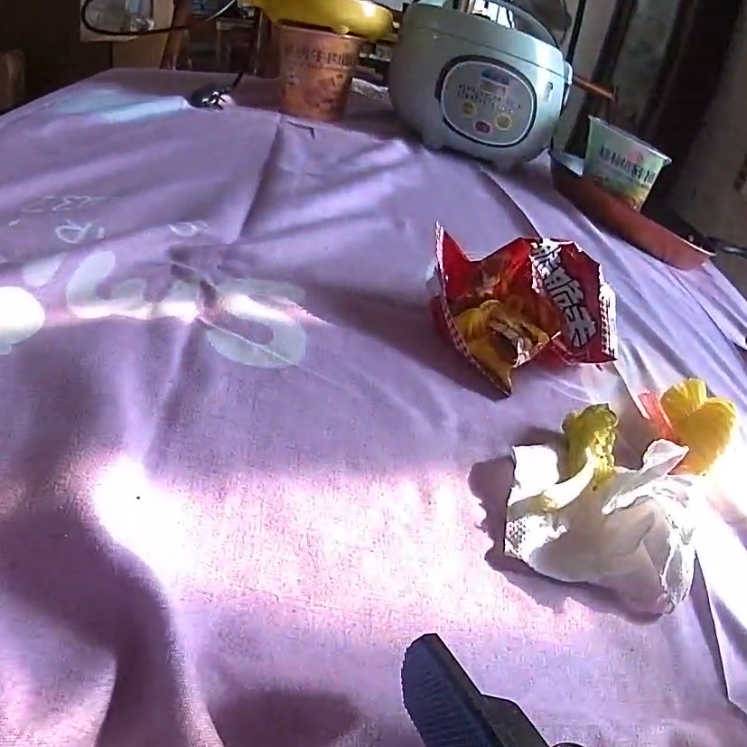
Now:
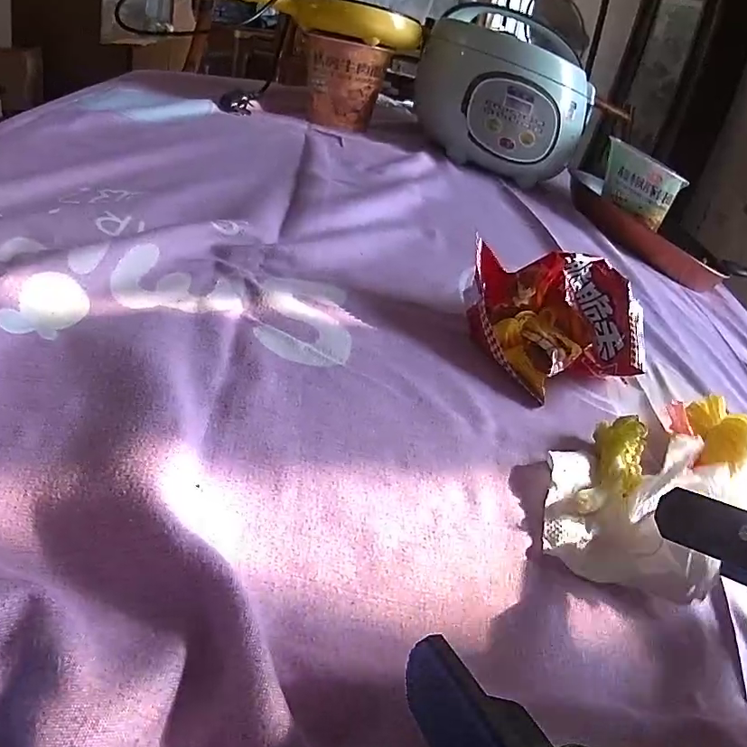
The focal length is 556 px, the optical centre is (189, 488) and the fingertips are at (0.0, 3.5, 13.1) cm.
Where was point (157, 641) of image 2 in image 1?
[91, 655]
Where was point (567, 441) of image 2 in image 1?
[535, 433]
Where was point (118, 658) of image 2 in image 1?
[54, 672]
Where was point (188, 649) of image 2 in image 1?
[119, 663]
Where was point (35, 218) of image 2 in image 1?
out of view
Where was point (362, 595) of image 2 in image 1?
[304, 603]
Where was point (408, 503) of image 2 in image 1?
[358, 506]
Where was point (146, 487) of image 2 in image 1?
[82, 501]
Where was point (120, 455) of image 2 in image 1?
[60, 469]
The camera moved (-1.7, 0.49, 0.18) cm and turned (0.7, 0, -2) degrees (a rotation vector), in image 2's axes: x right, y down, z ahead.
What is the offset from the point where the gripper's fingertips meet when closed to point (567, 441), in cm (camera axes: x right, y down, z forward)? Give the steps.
Match in image 1: (535, 433)
Lens distortion: too large to triangulate
Depth: about 20.2 cm
Right of the camera: about 16.6 cm
Down from the camera: about -2.1 cm
Offset = (right, down, depth) - fingertips = (16.6, -2.1, 20.2) - (0.0, 3.5, 13.1) = (16.6, -5.6, 7.1) cm
Between the fingers? no
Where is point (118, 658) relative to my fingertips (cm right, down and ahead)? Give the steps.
Match in image 1: (54, 672)
Lens distortion: too large to triangulate
Depth: about 11.4 cm
Right of the camera = (x - centre x) * depth / focal length = (118 - 189) * 11.4 / 556 = -1.5 cm
Down from the camera = (y - centre y) * depth / focal length = (658 - 488) * 11.4 / 556 = 3.5 cm
Offset = (right, down, depth) - fingertips = (-1.5, 3.5, 11.4) - (0.0, 3.5, 13.1) = (-1.5, 0.0, -1.7) cm
Between the fingers? yes
